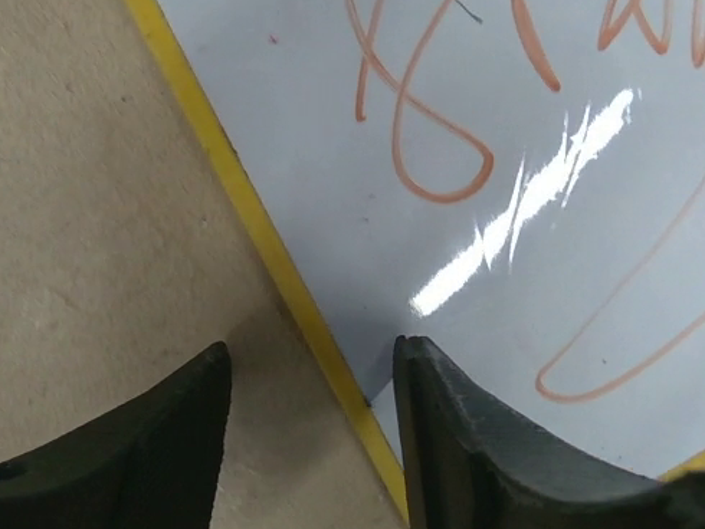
1. how far left or right do the fingers have to go to be in line with the whiteboard located at 580,102
(in inches)
Close to 2.5 inches to the right.
2. In the approach direction, what's the distance between the fingertips and the whiteboard located at 580,102 (inches)?
Looks like 1.9 inches.
